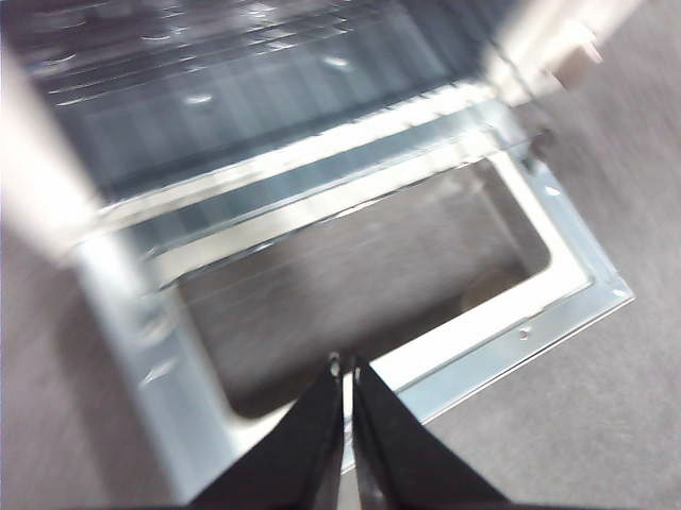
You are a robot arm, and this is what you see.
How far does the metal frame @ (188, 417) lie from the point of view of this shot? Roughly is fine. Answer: 9 inches
